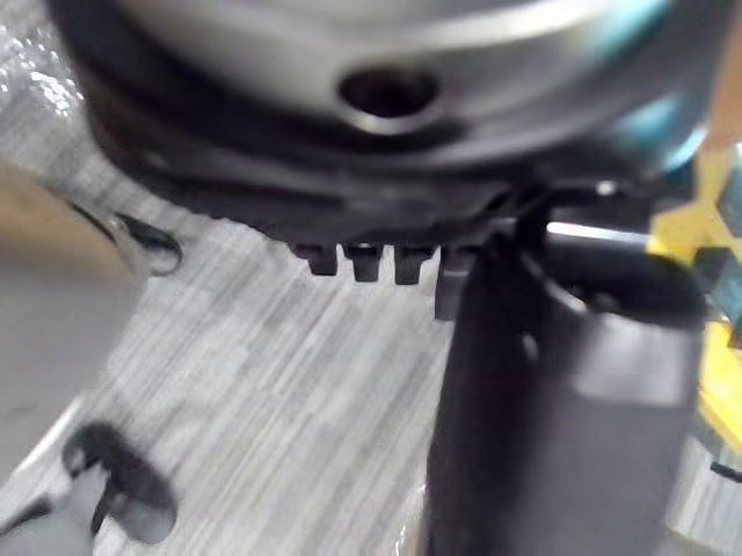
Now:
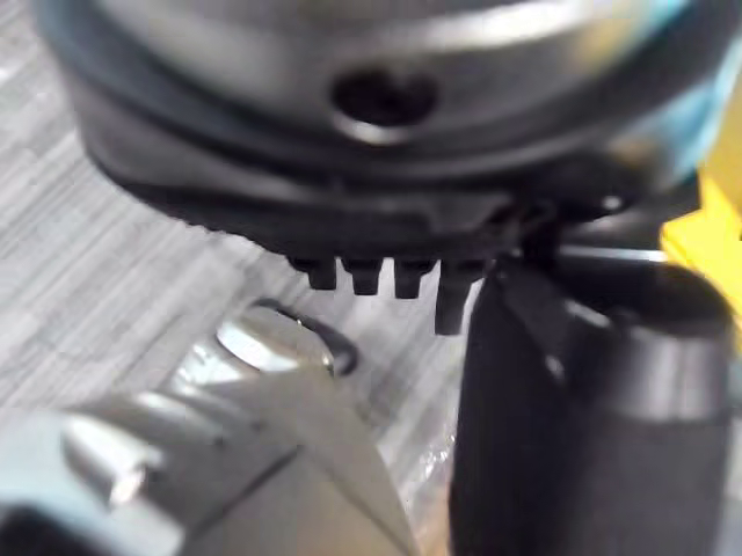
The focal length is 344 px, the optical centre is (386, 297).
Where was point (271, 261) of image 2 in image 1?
[284, 321]
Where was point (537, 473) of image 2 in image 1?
on the gripper
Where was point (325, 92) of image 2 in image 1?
moved
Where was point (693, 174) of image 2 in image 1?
on the gripper
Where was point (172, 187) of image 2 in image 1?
on the gripper
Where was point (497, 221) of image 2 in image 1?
on the gripper
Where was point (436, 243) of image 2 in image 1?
on the gripper
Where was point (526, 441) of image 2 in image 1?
on the gripper
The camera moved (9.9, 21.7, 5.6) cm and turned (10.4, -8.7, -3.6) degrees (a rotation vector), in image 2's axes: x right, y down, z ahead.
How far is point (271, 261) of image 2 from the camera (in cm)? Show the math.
Same point in image 1: (284, 321)
Lens distortion: small
Corrected for the turn = (284, 321) rotated by (-10.4, 8.7, 3.6) degrees = (334, 379)
Parallax in y = 379 - 261 = 118 px
Pixels from centre = 379 - 297 = 82 px
Depth = (focal length * move down - pixels from centre * move ahead) / parallax = (344 * 21.7 - 82 * 5.6) / 118 = (7464.8 - 459.2) / 118 = 7005.6 / 118 = 59.4 cm
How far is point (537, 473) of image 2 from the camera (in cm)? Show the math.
Same point in image 1: it moves with the camera, so can't triangulate
Estimated depth: about 4.7 cm
